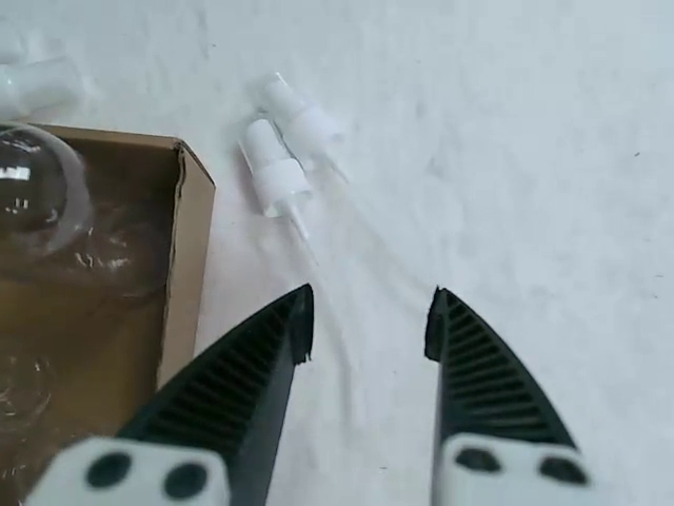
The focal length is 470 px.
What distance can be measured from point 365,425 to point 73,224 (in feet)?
0.45

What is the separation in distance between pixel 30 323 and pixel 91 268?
3.9cm

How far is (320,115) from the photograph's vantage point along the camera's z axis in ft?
0.75

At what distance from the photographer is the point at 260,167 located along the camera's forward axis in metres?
0.22

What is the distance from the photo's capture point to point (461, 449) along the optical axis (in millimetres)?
76

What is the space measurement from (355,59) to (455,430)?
20.3 cm

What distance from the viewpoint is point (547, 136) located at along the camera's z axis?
23.5cm

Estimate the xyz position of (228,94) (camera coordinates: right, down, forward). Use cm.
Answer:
(-5.8, -7.8, 23.4)

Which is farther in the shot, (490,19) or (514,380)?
(490,19)

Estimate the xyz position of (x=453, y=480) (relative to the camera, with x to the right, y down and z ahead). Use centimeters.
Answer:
(1.6, 3.4, 7.1)

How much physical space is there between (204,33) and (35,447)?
0.683 ft

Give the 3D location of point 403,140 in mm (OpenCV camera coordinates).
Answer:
(28, -55, 232)

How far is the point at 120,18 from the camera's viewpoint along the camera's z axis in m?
0.24

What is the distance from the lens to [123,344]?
215 mm

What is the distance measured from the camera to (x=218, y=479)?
0.236ft

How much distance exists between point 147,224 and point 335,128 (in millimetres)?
98

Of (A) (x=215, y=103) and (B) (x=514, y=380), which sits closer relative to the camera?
(B) (x=514, y=380)

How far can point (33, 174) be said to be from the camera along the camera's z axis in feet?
0.43

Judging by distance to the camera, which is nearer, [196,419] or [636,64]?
[196,419]

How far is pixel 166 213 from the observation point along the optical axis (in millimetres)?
219

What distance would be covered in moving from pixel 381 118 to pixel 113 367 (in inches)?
6.70
